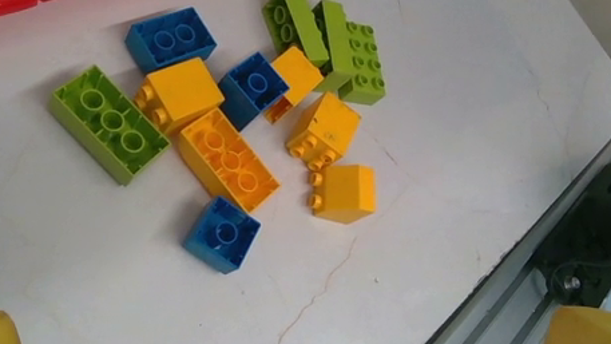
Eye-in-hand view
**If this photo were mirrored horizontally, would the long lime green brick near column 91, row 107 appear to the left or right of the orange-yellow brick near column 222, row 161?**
right

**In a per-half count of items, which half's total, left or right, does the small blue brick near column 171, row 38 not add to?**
right

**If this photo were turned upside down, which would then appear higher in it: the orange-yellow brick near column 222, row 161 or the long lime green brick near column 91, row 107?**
the orange-yellow brick

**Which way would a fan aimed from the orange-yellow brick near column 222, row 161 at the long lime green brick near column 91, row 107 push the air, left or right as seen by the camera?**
left

